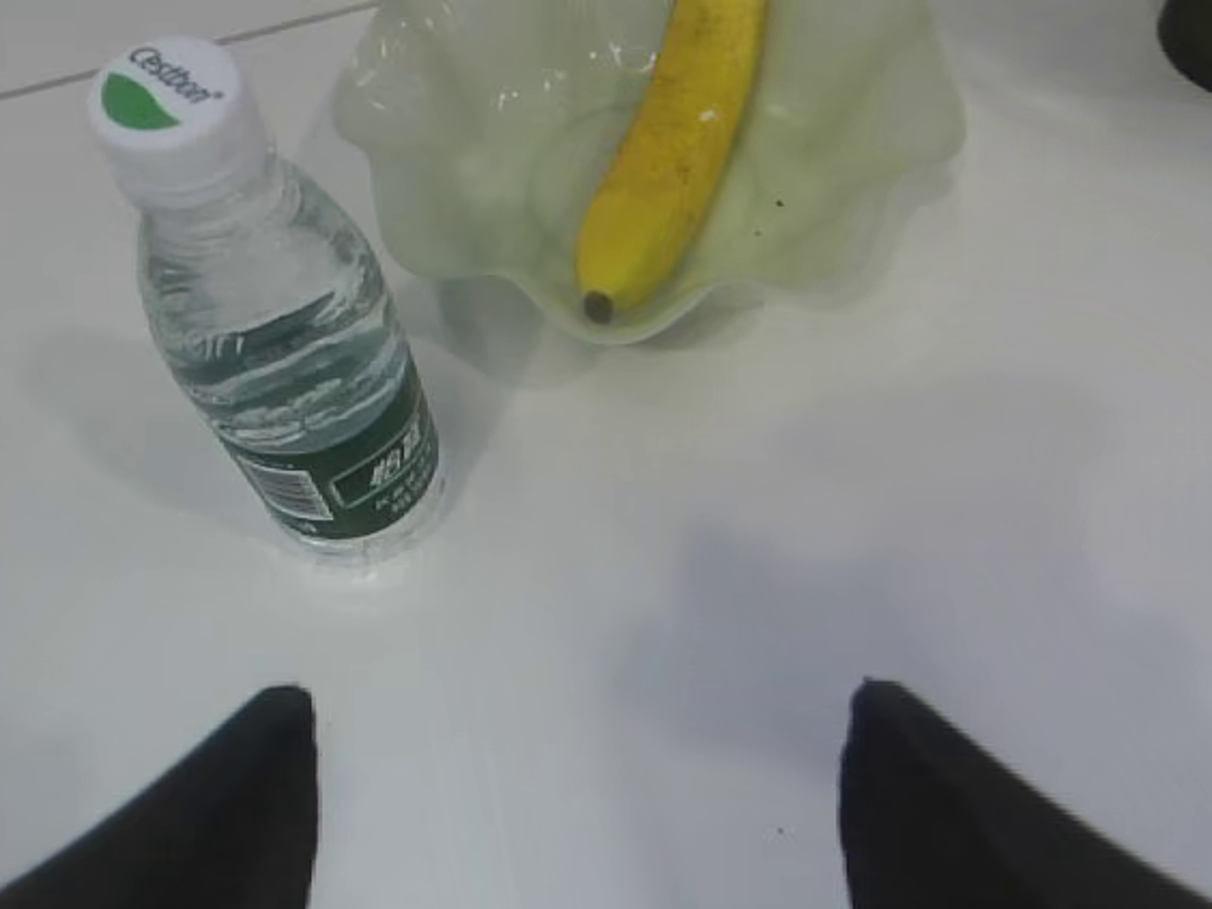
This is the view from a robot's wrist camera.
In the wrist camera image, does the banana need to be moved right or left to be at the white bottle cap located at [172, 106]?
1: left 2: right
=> 1
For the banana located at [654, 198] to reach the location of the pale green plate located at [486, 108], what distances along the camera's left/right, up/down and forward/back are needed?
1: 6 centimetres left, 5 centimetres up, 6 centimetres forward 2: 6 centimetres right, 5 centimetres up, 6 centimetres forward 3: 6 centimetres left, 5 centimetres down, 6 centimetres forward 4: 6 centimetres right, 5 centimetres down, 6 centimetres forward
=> 1
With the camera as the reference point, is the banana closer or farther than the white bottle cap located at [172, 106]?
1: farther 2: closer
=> 1
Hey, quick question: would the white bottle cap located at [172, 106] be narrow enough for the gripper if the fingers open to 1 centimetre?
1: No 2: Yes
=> 1
